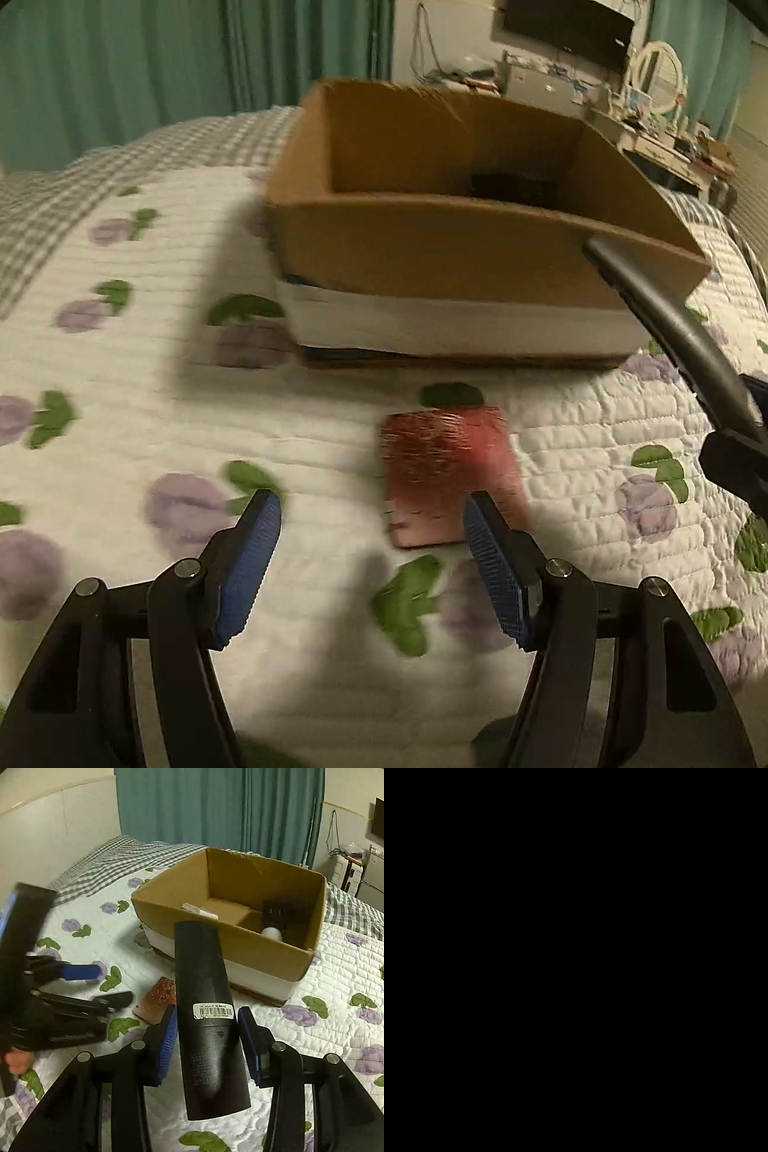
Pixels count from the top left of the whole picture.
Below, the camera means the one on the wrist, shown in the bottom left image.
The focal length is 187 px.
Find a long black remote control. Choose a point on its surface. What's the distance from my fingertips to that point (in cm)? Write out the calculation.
Where the fingertips would meet: at (210, 1012), depth ~ 12.9 cm
Long black remote control: at (209, 1009), depth ~ 10.9 cm
Forward = object depth - fingertip depth = 10.9 - 12.9 = -2.0 cm
Right of the fingertips ~ -0.1 cm
Down from the fingertips ~ -0.8 cm
Straight-line distance = sqrt(forward**2 + right**2 + down**2) = sqrt((-2.0)**2 + (-0.1)**2 + (-0.8)**2) = 2.2 cm
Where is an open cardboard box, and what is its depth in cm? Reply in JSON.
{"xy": [269, 947], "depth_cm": 15.3}
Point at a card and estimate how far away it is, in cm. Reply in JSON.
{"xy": [157, 997], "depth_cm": 24.3}
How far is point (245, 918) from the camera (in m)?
0.33
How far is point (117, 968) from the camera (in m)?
0.27
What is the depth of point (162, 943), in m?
0.25
